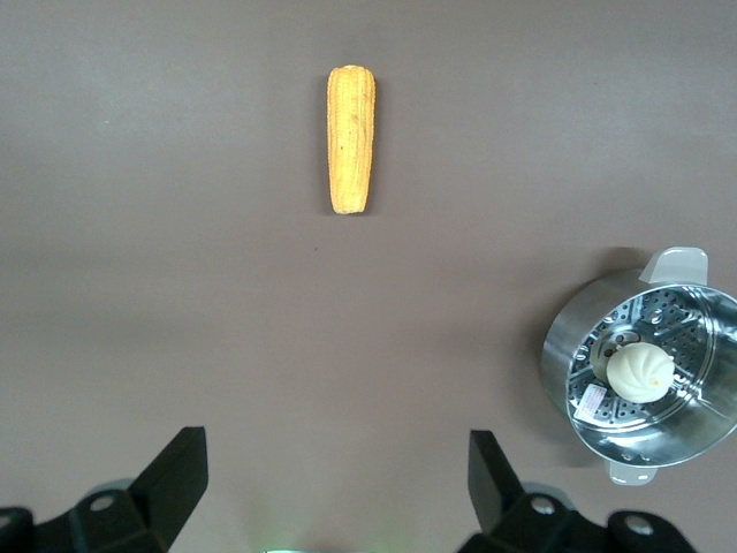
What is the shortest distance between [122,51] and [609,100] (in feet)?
1.827

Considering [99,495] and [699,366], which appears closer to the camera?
[99,495]

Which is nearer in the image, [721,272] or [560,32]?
[560,32]

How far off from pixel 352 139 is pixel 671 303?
46.2 cm

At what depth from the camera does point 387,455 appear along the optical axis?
24.79 inches

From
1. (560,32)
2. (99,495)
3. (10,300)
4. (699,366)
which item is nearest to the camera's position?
(99,495)

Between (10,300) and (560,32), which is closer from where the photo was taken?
(560,32)

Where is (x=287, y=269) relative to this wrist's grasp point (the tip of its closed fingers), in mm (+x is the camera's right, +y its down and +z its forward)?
(-94, -71, 393)

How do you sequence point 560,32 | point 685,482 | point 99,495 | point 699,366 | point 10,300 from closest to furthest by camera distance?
point 99,495 < point 560,32 < point 10,300 < point 699,366 < point 685,482

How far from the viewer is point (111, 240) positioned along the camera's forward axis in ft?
1.769

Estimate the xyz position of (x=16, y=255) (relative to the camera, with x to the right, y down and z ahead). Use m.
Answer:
(-0.434, -0.028, 0.540)

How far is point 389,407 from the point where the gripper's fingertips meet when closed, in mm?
463

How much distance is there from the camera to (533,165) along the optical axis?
535mm

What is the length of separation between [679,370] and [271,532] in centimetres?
62.3

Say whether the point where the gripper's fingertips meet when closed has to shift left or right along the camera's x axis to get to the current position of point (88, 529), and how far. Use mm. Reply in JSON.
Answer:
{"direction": "left", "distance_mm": 51}

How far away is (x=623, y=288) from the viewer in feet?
1.714

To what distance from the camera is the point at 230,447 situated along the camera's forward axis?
2.028 feet

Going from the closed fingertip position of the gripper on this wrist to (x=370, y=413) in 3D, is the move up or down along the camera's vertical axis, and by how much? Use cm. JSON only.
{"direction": "down", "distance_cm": 12.5}

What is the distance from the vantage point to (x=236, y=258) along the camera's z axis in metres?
0.551

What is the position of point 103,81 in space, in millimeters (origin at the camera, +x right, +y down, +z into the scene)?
(-300, -221, 494)

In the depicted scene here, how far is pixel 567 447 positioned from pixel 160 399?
572mm

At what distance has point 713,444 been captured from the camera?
0.555 meters

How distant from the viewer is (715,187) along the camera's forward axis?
1.804ft

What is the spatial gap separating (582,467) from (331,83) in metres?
0.623

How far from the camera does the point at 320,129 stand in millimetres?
516

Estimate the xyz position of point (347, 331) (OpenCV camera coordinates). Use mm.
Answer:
(-31, 69, 580)

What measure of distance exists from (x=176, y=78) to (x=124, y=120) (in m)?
0.077
